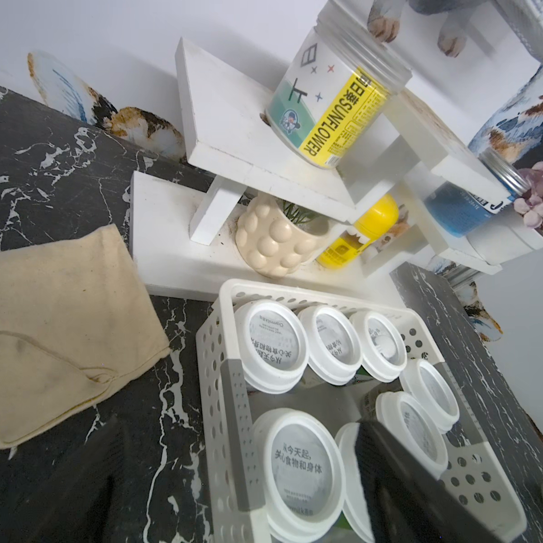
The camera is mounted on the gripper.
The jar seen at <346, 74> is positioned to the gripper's right.
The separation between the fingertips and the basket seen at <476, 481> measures 38.3 centimeters.
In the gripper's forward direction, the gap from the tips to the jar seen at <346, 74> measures 18.6 centimeters.
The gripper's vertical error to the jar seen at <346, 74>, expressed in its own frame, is 10.4 centimeters up.
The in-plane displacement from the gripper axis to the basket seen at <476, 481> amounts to 25.1 centimeters to the right and 25.7 centimeters down.
